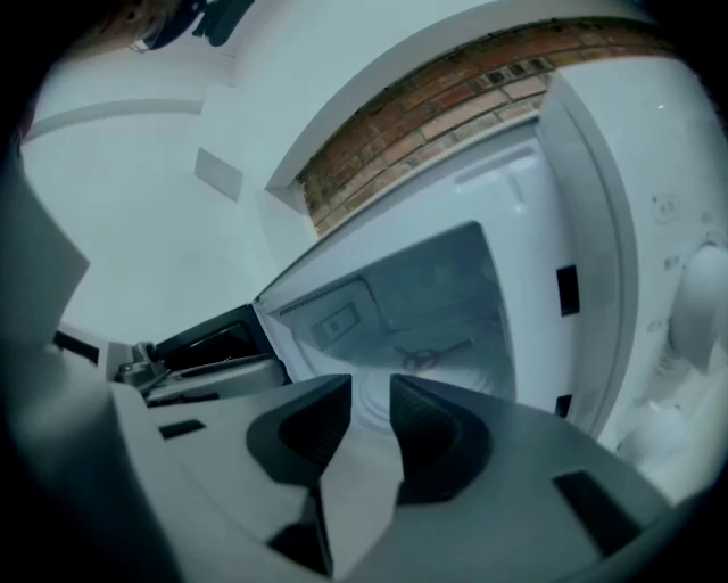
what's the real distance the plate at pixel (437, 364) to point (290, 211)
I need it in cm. About 67.7 centimetres apart.
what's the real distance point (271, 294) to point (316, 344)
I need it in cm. About 15.6 centimetres apart.
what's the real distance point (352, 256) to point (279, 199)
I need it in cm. About 64.1 centimetres apart.
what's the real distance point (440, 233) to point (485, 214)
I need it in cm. About 2.2 centimetres apart.
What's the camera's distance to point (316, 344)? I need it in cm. I'd estimate 32.2 centimetres.
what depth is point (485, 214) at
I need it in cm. Maybe 6.4 centimetres.
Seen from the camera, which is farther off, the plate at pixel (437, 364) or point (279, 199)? It's point (279, 199).
